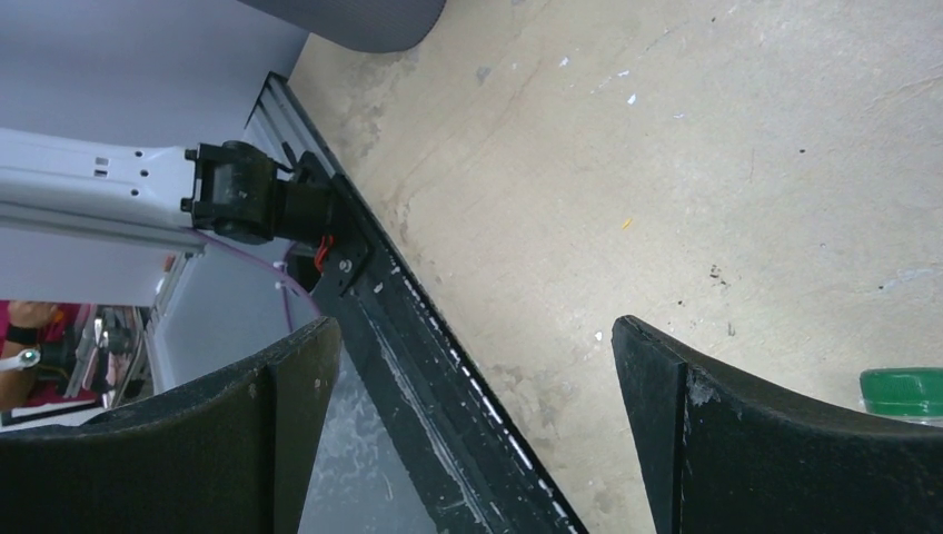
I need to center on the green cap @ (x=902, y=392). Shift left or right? Going by the photo, right.
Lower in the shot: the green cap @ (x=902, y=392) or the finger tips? The green cap @ (x=902, y=392) is lower in the shot.
